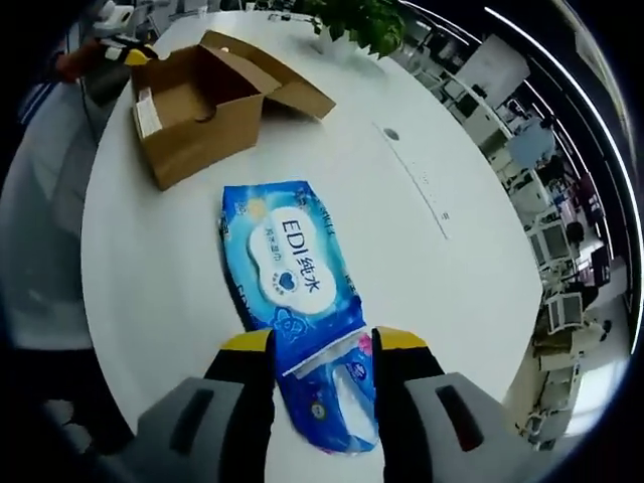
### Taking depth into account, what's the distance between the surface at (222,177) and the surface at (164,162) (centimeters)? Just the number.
8.6

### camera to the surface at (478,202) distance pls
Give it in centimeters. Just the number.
45.3

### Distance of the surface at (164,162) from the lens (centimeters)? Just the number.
17.6

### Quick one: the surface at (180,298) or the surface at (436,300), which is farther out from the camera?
surface at (436,300)

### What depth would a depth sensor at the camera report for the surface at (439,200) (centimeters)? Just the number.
38.0

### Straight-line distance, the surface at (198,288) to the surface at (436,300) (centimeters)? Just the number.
32.3

